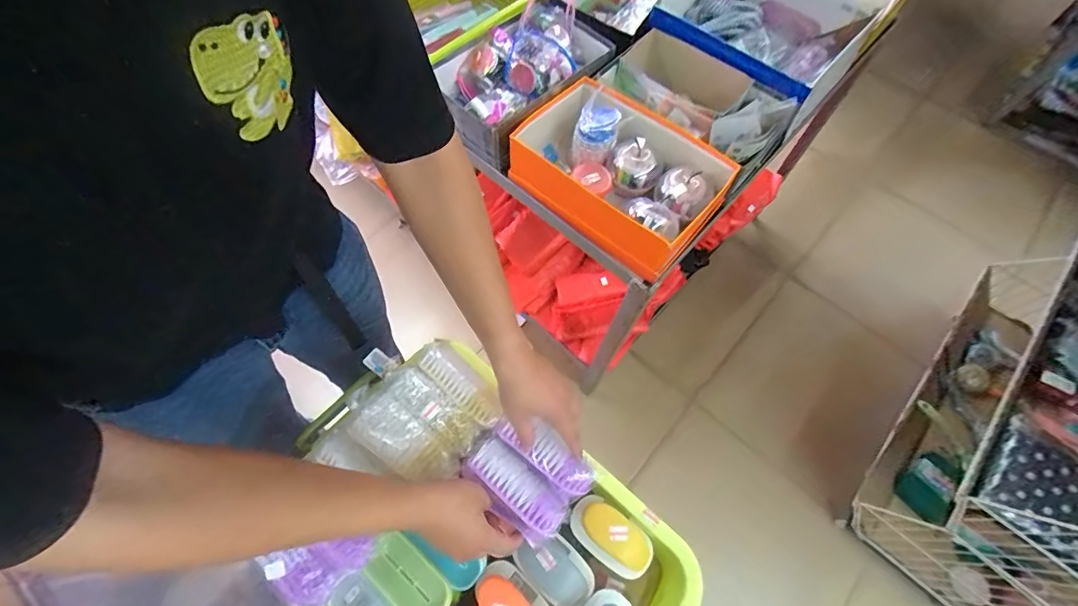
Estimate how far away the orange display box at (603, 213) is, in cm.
77.5
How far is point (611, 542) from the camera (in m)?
0.576
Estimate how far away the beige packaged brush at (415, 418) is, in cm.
60.5
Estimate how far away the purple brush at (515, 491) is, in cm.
57.6
